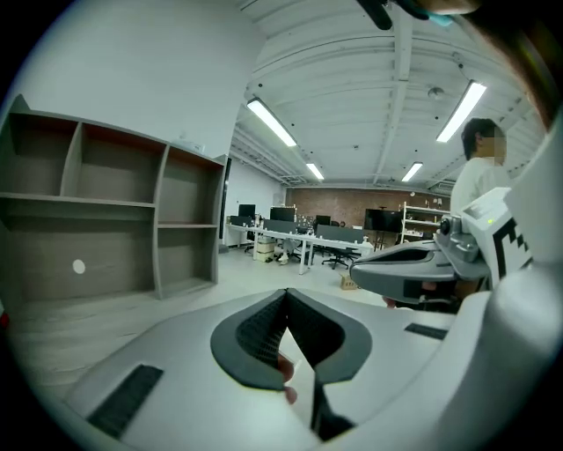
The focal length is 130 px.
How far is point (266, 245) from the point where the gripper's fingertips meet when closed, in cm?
294.5

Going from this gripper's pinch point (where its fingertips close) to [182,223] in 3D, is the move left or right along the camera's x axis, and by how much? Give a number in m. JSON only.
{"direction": "left", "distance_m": 0.406}

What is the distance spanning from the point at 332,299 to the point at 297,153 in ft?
11.328

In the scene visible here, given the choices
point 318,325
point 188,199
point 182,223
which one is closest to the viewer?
point 318,325

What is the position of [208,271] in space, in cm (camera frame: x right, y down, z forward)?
(-36.9, 23.5, 59.3)

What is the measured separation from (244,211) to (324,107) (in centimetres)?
278.7

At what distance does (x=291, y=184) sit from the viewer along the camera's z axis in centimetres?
517.8

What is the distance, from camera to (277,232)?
2752 millimetres

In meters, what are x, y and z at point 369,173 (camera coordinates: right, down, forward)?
(2.813, -1.658, 3.664)

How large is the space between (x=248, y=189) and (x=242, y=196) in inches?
13.28

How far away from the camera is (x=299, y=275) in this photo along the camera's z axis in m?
2.480

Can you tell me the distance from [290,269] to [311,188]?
3371 mm

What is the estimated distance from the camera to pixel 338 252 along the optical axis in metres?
3.101

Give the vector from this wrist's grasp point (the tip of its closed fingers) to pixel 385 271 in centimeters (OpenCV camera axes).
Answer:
(8.6, -1.1, -1.1)

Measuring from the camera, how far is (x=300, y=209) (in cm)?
512.5

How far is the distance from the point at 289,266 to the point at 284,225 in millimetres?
960

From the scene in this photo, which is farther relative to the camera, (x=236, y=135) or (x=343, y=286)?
(x=236, y=135)

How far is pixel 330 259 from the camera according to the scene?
10.950ft

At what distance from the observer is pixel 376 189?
13.156 ft

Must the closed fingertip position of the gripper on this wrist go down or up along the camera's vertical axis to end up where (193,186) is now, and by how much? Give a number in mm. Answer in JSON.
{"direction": "up", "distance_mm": 233}

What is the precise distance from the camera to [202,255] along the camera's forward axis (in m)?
0.605

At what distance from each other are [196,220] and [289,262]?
112.95 inches

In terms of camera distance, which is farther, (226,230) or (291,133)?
(226,230)

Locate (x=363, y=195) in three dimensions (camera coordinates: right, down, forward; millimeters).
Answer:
(2857, -1007, 4187)

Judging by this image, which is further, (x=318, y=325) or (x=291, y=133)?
(x=291, y=133)

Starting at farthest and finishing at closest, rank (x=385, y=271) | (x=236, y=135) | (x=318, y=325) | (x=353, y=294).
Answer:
(x=236, y=135)
(x=353, y=294)
(x=385, y=271)
(x=318, y=325)

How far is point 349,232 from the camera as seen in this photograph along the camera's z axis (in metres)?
2.102
